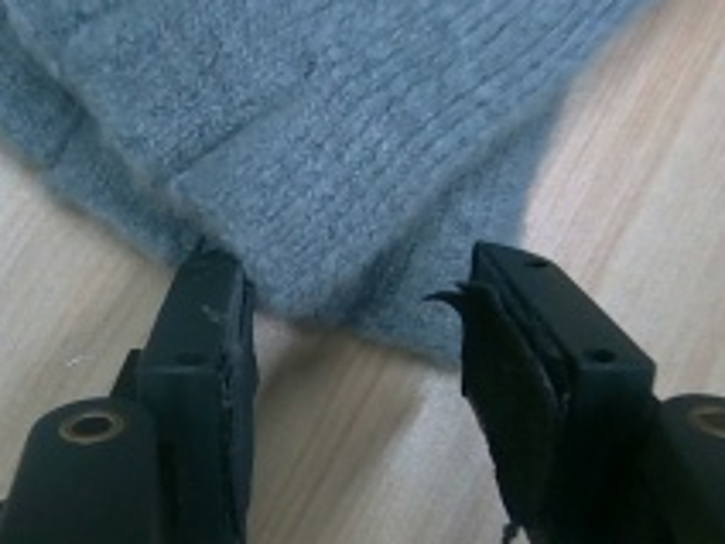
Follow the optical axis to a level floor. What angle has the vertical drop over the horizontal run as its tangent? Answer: ~72 degrees
